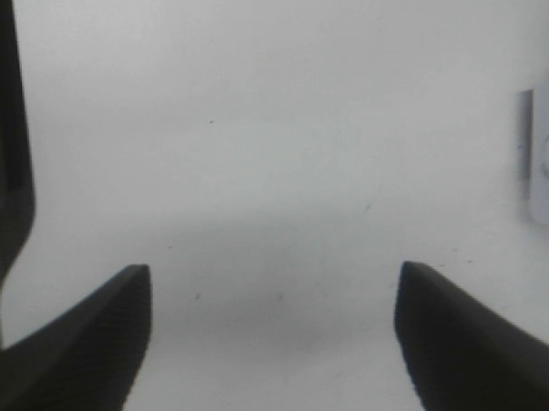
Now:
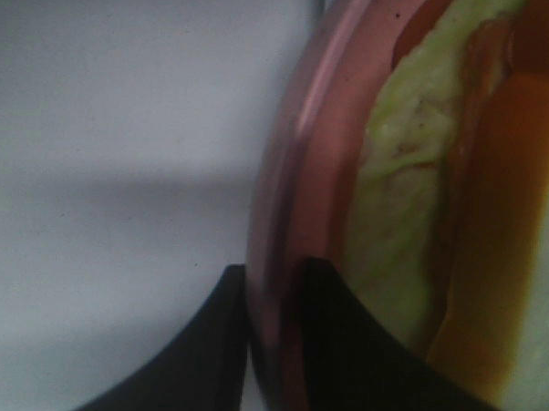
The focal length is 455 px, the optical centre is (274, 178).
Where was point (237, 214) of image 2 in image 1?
out of view
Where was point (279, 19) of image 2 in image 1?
out of view
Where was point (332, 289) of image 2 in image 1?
on the gripper
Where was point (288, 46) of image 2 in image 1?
out of view
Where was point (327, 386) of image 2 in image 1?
on the gripper
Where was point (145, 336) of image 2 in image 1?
out of view
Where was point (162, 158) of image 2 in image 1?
out of view
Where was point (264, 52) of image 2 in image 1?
out of view
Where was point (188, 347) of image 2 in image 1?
on the gripper
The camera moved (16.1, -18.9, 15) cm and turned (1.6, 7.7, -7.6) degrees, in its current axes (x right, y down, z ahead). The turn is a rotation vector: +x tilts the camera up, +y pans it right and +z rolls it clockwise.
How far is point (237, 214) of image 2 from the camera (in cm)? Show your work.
In image 1: out of view, so can't triangulate
Depth ≈ 18.9 cm
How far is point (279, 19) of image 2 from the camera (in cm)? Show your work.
In image 1: out of view, so can't triangulate
Depth ≈ 18.5 cm
